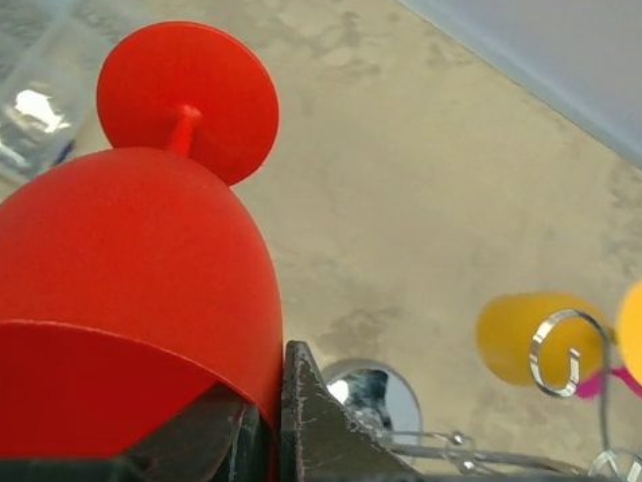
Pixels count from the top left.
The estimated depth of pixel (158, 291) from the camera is 9.7 cm.
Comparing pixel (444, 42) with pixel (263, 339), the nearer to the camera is pixel (263, 339).
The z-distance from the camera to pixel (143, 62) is 22.2 cm.
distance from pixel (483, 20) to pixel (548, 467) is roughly 58.0 cm
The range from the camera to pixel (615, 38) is 72.5 cm.
